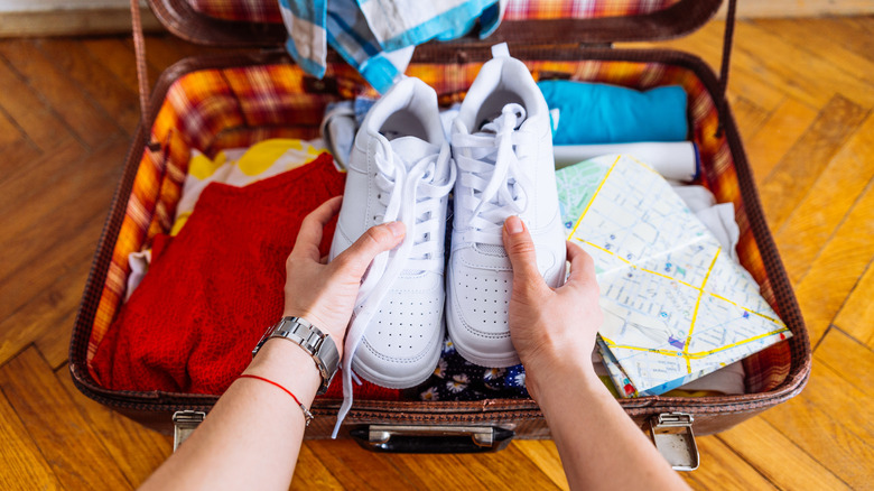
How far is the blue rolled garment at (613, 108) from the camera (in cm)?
88.3
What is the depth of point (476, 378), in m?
0.658
